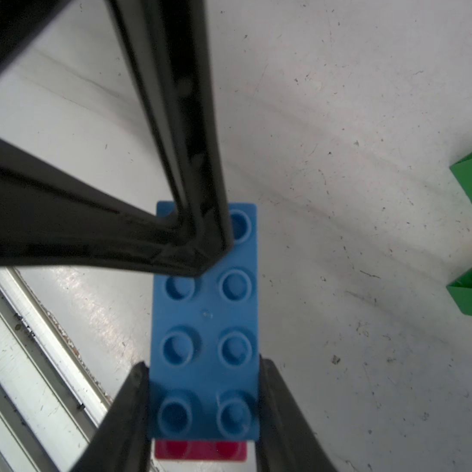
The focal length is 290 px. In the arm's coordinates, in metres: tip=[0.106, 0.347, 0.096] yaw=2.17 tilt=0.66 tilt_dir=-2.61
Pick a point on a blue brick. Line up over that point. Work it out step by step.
Blue brick: pixel (206, 311)
Going straight down, the gripper lands at: (203, 379)
Gap right in the picture ≈ 0.000 m
Gap up in the picture ≈ 0.022 m
Picture right, in the arm's axes = (cos(yaw), sin(yaw)) = (cos(2.17), sin(2.17)) = (-0.564, 0.826)
Picture up, in the arm's axes = (-sin(yaw), cos(yaw)) = (-0.826, -0.564)
Move = gap right * picture right + gap up * picture up = 0.000 * (-0.564, 0.826) + 0.022 * (-0.826, -0.564) = (-0.018, -0.012) m
Goal = tip + move = (0.106, 0.347) + (-0.018, -0.012) = (0.088, 0.335) m
Length of the move = sqrt((-0.018)^2 + (-0.012)^2) = 0.022 m
Lined up before the move (within 0.02 m)? 0.022 >= 0.02, so no
